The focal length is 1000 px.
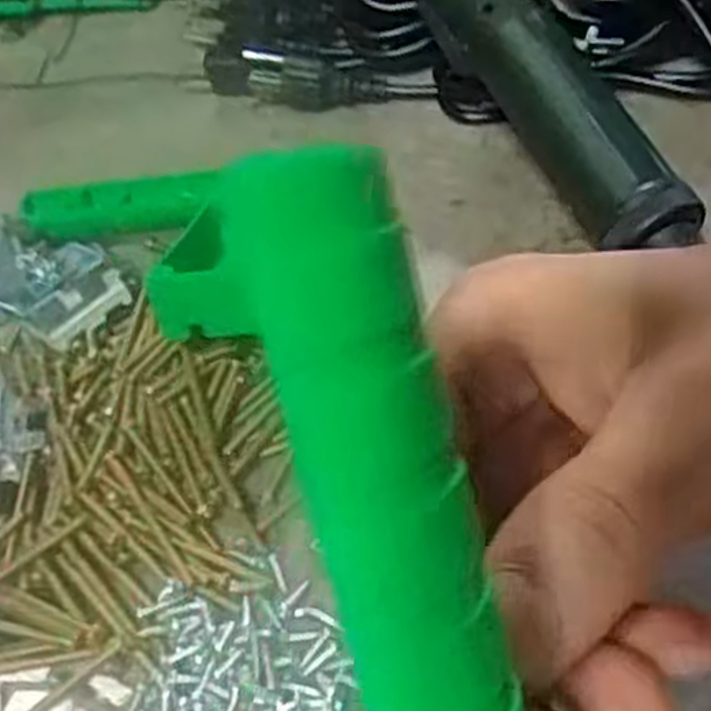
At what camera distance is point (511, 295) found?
0.167 m

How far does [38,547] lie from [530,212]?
0.783 feet

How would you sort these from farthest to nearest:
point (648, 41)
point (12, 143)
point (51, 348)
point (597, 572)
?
point (12, 143) → point (648, 41) → point (51, 348) → point (597, 572)

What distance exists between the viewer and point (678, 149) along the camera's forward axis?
17.22 inches

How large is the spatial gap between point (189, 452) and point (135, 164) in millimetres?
197

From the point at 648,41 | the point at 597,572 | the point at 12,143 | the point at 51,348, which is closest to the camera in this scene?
the point at 597,572

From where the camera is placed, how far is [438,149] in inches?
18.48

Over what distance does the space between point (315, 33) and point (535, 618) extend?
1.401ft

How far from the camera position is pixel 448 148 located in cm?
47.1

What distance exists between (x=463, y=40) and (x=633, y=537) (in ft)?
1.094

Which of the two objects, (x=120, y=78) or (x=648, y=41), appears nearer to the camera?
(x=648, y=41)

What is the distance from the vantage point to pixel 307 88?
496mm

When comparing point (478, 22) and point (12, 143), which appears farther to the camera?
point (12, 143)

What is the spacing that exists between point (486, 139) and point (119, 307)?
0.185m

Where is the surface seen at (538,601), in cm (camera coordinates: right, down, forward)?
(2.6, 3.4, 13.8)

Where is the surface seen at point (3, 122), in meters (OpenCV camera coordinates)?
(-0.180, -0.121, 0.541)

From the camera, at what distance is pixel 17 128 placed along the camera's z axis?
1.759 feet

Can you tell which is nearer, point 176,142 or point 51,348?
point 51,348

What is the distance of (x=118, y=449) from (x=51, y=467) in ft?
0.080

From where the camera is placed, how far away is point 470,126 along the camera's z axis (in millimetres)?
479

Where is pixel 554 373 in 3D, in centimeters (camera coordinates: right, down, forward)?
(3.4, 0.3, 16.4)

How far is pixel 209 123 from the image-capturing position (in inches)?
20.43

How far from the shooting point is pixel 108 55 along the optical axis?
55.8 cm
